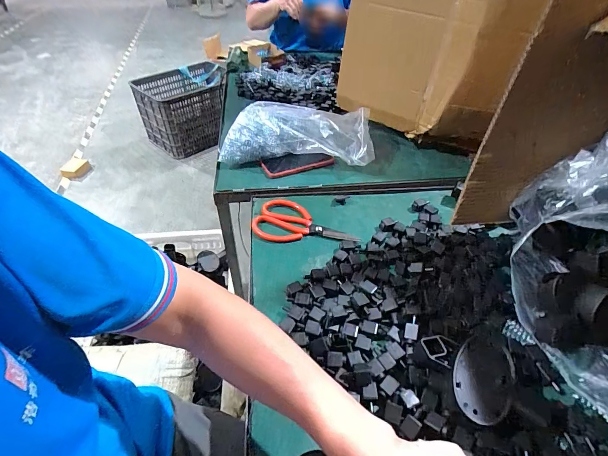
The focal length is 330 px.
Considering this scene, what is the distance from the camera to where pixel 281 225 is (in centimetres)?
59.6

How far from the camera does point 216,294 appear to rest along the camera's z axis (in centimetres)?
31.0

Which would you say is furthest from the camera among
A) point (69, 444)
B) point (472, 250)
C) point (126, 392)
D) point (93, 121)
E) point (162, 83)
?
point (93, 121)

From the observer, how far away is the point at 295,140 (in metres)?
0.711

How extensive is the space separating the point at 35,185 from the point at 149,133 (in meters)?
1.968

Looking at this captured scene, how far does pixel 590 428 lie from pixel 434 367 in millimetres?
176

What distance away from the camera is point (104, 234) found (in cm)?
24.4

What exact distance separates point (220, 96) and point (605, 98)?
1.810m

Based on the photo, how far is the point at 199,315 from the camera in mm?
291

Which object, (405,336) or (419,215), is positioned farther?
(419,215)

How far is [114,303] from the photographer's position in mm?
244

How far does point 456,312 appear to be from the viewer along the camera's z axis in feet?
1.531

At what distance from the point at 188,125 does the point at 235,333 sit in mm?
1900

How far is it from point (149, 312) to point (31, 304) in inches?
3.00

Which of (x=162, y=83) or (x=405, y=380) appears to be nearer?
(x=405, y=380)

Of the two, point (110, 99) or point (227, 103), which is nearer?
point (227, 103)

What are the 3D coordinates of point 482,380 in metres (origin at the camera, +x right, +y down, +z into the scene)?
(0.198, 0.169, 0.364)

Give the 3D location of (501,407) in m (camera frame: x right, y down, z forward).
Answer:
(0.211, 0.191, 0.351)

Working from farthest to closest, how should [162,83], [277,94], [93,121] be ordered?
[93,121]
[162,83]
[277,94]

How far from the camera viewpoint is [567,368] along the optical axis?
1.380 ft

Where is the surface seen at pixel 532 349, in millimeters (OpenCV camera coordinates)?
(307, 163, 442)

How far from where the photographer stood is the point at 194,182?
181.1 centimetres

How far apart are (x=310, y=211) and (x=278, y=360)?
1.239ft
